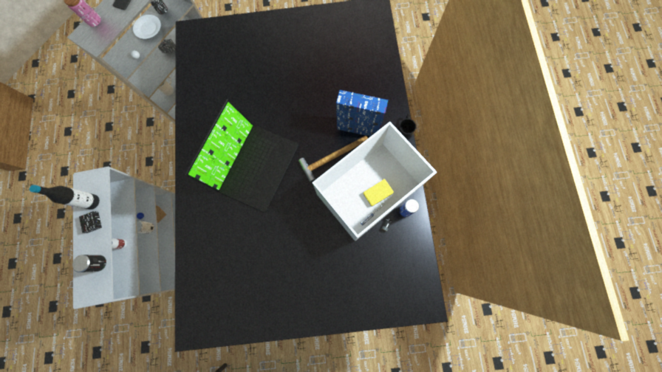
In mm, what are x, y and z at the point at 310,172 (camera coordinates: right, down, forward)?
(-89, -60, 1398)

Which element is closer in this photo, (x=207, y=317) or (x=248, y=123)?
(x=207, y=317)

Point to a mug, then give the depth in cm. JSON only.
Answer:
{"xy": [407, 127], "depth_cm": 145.0}

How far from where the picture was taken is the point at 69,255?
2.282 meters

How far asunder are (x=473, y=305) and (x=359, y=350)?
0.807m

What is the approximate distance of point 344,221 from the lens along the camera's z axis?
1148 mm

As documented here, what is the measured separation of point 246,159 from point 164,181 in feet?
4.229

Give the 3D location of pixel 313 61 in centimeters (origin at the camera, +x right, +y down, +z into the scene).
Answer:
(-8.4, -60.4, 154.7)

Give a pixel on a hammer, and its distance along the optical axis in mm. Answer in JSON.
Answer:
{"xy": [328, 158], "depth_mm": 1407}

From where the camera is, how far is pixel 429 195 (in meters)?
2.291

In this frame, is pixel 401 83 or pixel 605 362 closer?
pixel 401 83

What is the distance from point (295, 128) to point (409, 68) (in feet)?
4.846

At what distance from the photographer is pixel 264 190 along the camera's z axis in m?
1.398

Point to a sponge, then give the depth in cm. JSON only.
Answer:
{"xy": [377, 193], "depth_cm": 135.3}

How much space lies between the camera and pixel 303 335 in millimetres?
1271

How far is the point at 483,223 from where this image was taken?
1596 millimetres

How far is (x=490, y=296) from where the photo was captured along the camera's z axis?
1.607 meters

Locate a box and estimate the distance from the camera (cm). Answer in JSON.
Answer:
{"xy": [360, 113], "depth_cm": 125.2}

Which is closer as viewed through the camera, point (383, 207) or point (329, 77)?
point (383, 207)

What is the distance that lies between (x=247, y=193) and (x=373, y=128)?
61.6 centimetres

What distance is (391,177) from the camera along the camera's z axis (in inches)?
55.15
